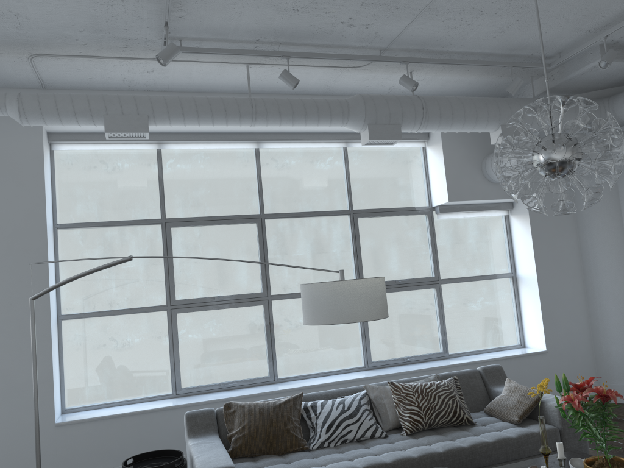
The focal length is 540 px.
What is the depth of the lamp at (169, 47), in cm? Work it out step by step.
Endpoints: (167, 23), (157, 60)
Real size ~ 24.6 cm
Apparent size = sqrt((167 - 157)**2 + (60 - 23)**2) = 38 px
Distance = focal length * real size / apparent size = 540 * 24.6 / 38 = 349.6 cm
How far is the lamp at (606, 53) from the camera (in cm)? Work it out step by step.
Endpoints: (605, 36), (604, 69)
Real size ~ 24.8 cm
Apparent size = sqrt((605 - 604)**2 + (69 - 36)**2) = 33 px
Distance = focal length * real size / apparent size = 540 * 24.8 / 33 = 405.8 cm
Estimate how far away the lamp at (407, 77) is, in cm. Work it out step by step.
Endpoints: (406, 62), (413, 94)
Real size ~ 25.4 cm
Apparent size = sqrt((413 - 406)**2 + (94 - 62)**2) = 33 px
Distance = focal length * real size / apparent size = 540 * 25.4 / 33 = 415.6 cm
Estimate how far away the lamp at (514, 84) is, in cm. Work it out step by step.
Endpoints: (521, 76), (510, 94)
Real size ~ 18.0 cm
Apparent size = sqrt((521 - 510)**2 + (94 - 76)**2) = 21 px
Distance = focal length * real size / apparent size = 540 * 18.0 / 21 = 462.9 cm
